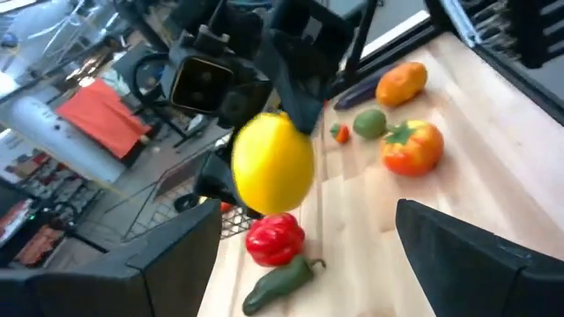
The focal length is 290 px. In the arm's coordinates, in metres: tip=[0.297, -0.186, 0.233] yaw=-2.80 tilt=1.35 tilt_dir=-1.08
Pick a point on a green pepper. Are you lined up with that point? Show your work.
Green pepper: pixel (288, 276)
Where the gripper would land if it went straight down: below the picture
Error right in the picture ≈ -0.153 m
Error up in the picture ≈ 0.143 m
Picture right, in the arm's axes = (cos(yaw), sin(yaw)) = (cos(-2.80), sin(-2.80)) = (-0.942, -0.335)
Picture up, in the arm's axes = (-sin(yaw), cos(yaw)) = (0.335, -0.942)
Move = error right * picture right + error up * picture up = -0.153 * (-0.942, -0.335) + 0.143 * (0.335, -0.942) = (0.192, -0.083) m
Target = tip + move = (0.297, -0.186) + (0.192, -0.083) = (0.489, -0.269) m
Length of the move = sqrt(0.192^2 + (-0.083)^2) = 0.209 m
Lined up (within 0.02 m)? 0.209 >= 0.02, so no
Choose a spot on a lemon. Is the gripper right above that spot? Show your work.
Lemon: pixel (273, 167)
Where the gripper would land if it went straight down: below the picture
Error right in the picture ≈ -0.023 m
Error up in the picture ≈ 0.049 m
Picture right, in the arm's axes = (cos(yaw), sin(yaw)) = (cos(-2.80), sin(-2.80)) = (-0.942, -0.335)
Picture up, in the arm's axes = (-sin(yaw), cos(yaw)) = (0.335, -0.942)
Move = error right * picture right + error up * picture up = -0.023 * (-0.942, -0.335) + 0.049 * (0.335, -0.942) = (0.038, -0.038) m
Target = tip + move = (0.297, -0.186) + (0.038, -0.038) = (0.335, -0.224) m
Length of the move = sqrt(0.038^2 + (-0.038)^2) = 0.054 m
Lined up (within 0.02 m)? 0.054 >= 0.02, so no
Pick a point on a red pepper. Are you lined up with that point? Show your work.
Red pepper: pixel (275, 236)
Where the gripper would land if it went straight down: below the picture
Error right in the picture ≈ -0.153 m
Error up in the picture ≈ 0.190 m
Picture right, in the arm's axes = (cos(yaw), sin(yaw)) = (cos(-2.80), sin(-2.80)) = (-0.942, -0.335)
Picture up, in the arm's axes = (-sin(yaw), cos(yaw)) = (0.335, -0.942)
Move = error right * picture right + error up * picture up = -0.153 * (-0.942, -0.335) + 0.190 * (0.335, -0.942) = (0.208, -0.128) m
Target = tip + move = (0.297, -0.186) + (0.208, -0.128) = (0.505, -0.314) m
Length of the move = sqrt(0.208^2 + (-0.128)^2) = 0.244 m
Lined up (within 0.02 m)? 0.244 >= 0.02, so no
